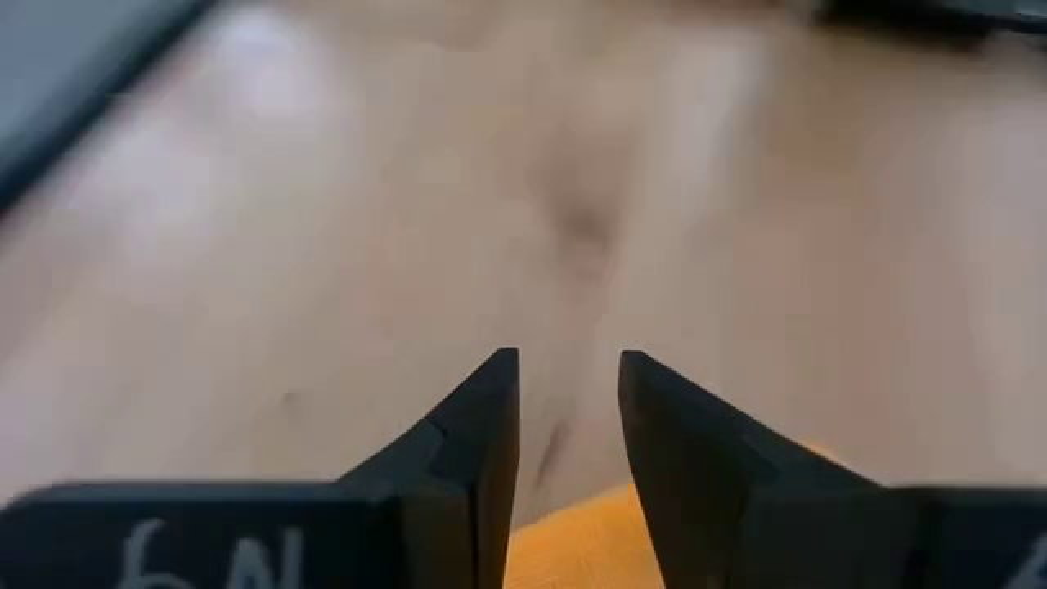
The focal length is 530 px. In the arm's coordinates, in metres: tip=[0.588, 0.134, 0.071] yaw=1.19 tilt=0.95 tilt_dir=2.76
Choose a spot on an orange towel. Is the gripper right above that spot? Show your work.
Orange towel: at (571, 540)
Spot straight below the gripper: (553, 473)
Offset right in the picture ≈ 0.004 m
Offset up in the picture ≈ -0.021 m
Picture right, in the arm's axes = (cos(yaw), sin(yaw)) = (cos(1.19), sin(1.19)) = (0.372, 0.928)
Picture up, in the arm's axes = (-sin(yaw), cos(yaw)) = (-0.928, 0.372)
Move = offset right * picture right + offset up * picture up = 0.004 * (0.372, 0.928) + (-0.021) * (-0.928, 0.372) = (0.021, -0.004) m
Target = tip + move = (0.588, 0.134) + (0.021, -0.004) = (0.609, 0.130) m
Length of the move = sqrt(0.021^2 + (-0.004)^2) = 0.021 m
Lined up (within 0.02 m)? 0.021 >= 0.02, so no
